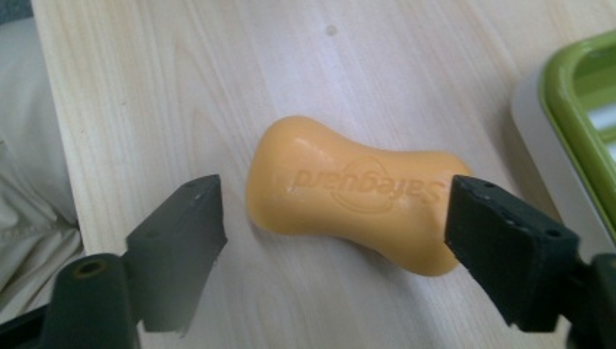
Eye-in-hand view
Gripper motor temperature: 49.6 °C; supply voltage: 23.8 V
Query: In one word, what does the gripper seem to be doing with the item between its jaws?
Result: Grasping
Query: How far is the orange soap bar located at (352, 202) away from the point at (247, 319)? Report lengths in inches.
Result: ~2.9 inches
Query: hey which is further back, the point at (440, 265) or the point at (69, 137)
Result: the point at (69, 137)
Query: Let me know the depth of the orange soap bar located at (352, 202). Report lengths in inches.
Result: ~4.8 inches
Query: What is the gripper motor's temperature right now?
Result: The gripper motor temperature is 49.6 °C.
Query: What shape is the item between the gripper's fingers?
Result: It is a rounded bar that narrows in the middle and flares at both ends.
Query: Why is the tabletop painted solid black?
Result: It isn't; it's light wood-grain.
